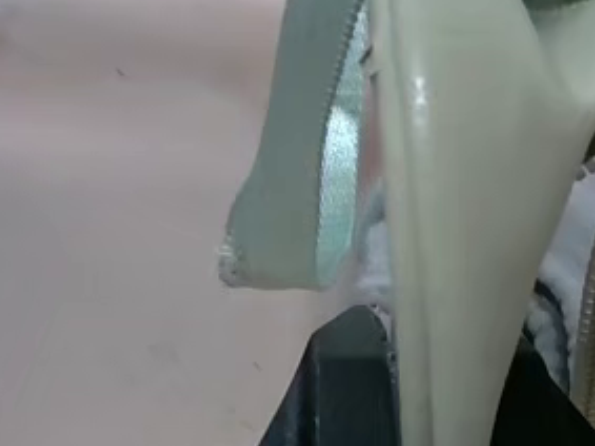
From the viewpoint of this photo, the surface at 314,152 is 135 mm away.
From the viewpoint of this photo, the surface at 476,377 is 62 mm away.
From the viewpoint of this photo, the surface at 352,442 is 62 mm away.
